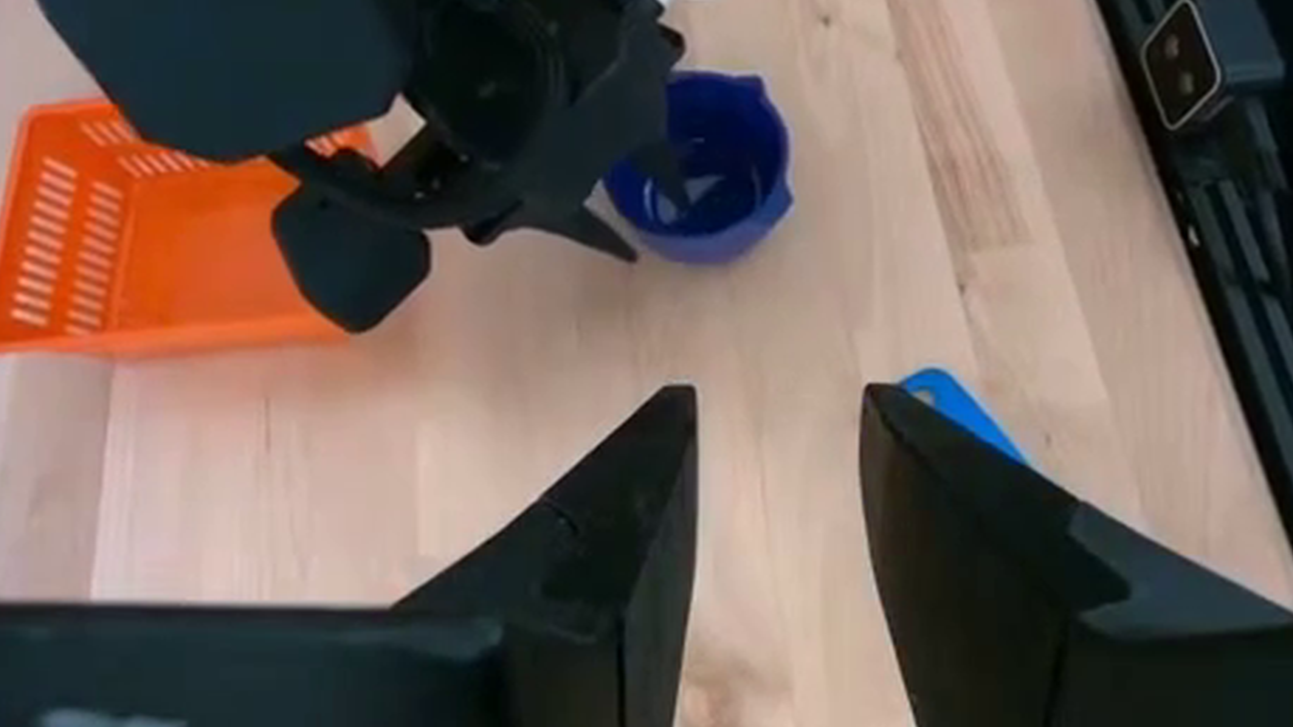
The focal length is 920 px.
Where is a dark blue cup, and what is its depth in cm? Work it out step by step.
Location: (728, 133)
Opposite edges: (656, 253), (765, 92)
Span in pixels = sqrt((765 - 656)^2 + (253 - 92)^2) = 194 px
Physical span ≈ 7.8 cm
Depth = focal length * physical span / span in pixels = 920 * 7.8 / 194 = 37.0 cm
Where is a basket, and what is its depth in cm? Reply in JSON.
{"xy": [133, 266], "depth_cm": 42.7}
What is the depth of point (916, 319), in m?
0.382
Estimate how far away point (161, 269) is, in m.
0.425
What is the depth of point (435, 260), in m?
0.414
